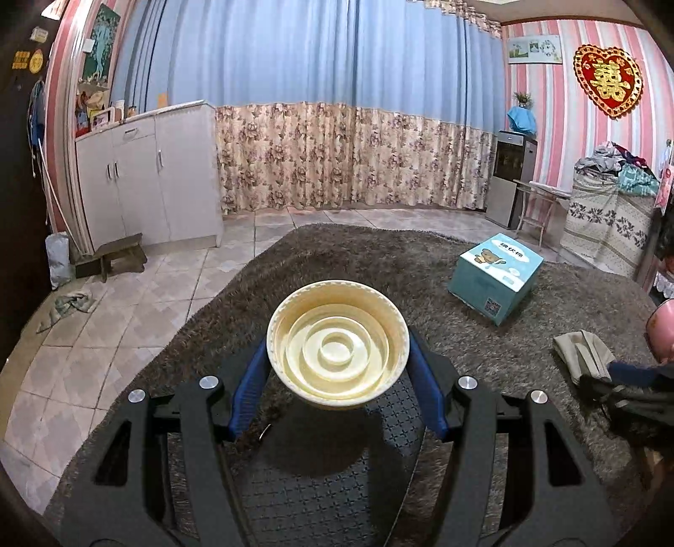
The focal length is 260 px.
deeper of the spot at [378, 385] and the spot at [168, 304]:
the spot at [168, 304]
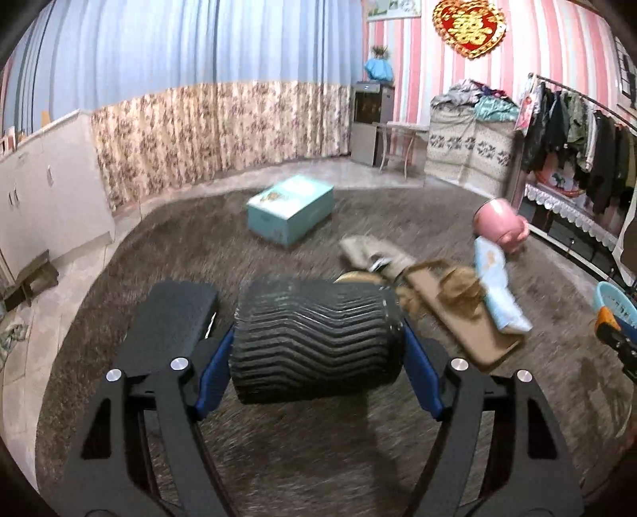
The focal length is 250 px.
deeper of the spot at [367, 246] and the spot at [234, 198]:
the spot at [234, 198]
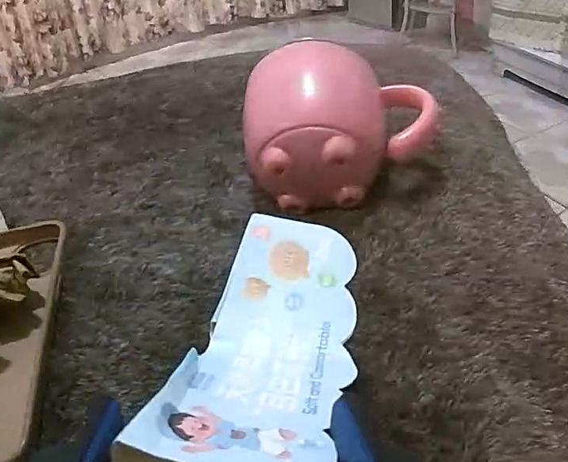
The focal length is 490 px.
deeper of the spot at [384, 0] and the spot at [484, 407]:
the spot at [384, 0]
